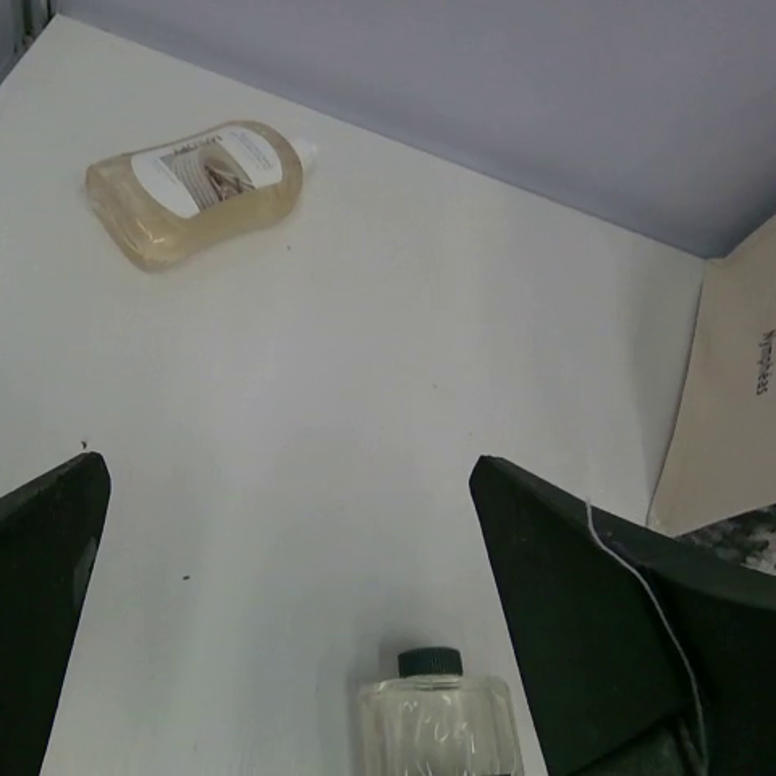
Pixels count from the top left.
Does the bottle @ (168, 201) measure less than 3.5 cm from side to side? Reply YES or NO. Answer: NO
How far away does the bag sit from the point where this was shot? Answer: 44.6 cm
